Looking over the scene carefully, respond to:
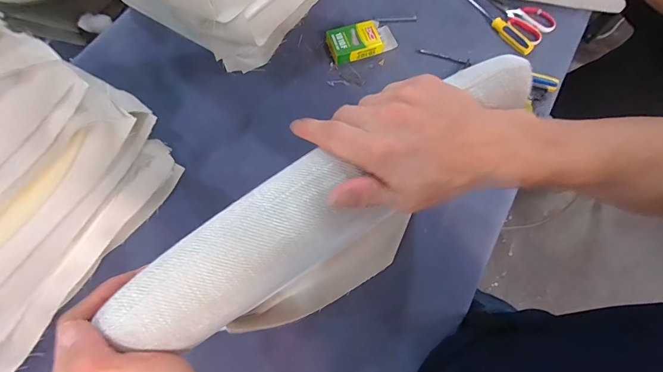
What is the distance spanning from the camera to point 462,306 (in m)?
0.596

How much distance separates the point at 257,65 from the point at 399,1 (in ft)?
1.322

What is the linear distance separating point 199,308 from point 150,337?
0.034m

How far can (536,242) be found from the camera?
1.358 metres

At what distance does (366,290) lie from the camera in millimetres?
575

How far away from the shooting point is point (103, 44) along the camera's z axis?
0.824m

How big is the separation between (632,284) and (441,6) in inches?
52.47

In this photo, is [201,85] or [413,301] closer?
[413,301]

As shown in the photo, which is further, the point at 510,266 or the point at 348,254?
the point at 510,266

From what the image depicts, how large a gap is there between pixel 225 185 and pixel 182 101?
0.227 metres

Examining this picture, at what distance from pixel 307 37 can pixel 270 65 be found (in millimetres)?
118

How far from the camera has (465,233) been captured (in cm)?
63.9

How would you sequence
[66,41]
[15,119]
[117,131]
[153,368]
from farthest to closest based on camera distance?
[66,41], [117,131], [15,119], [153,368]

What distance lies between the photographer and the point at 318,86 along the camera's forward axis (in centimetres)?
75.6

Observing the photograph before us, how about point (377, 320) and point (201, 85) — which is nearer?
point (377, 320)

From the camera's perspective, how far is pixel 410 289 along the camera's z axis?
587 mm

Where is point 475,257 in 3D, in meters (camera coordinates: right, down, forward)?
(0.270, 0.135, 0.631)

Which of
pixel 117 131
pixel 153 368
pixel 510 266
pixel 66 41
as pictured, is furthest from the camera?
pixel 510 266

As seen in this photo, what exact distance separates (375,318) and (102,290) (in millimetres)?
425

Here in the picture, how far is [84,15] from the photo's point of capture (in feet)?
2.885

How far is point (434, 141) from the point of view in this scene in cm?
22.4

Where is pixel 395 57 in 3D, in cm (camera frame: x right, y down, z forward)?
(14.9, -30.0, 78.1)

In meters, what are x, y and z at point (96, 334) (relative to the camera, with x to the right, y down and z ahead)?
(-0.150, 0.095, 0.215)
